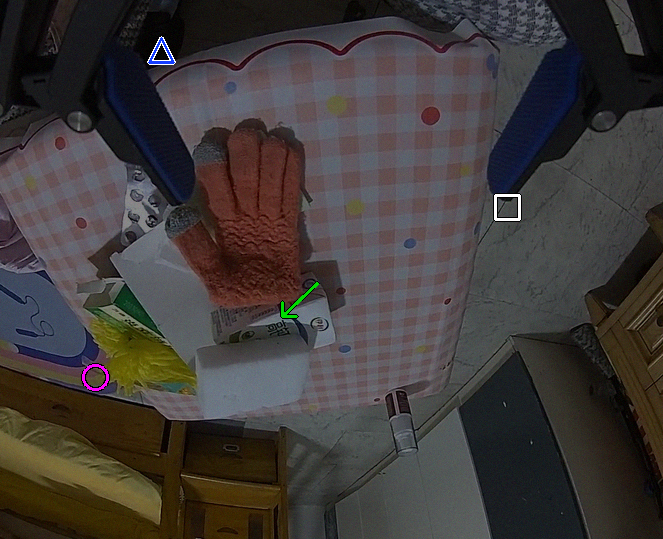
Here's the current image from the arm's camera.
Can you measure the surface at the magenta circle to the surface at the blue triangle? 119.4 cm
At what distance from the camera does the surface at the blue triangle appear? 48.5 cm
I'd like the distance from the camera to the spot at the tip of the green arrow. 30.9 cm
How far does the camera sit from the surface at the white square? 81.1 cm
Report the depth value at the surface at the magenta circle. 114.1 cm
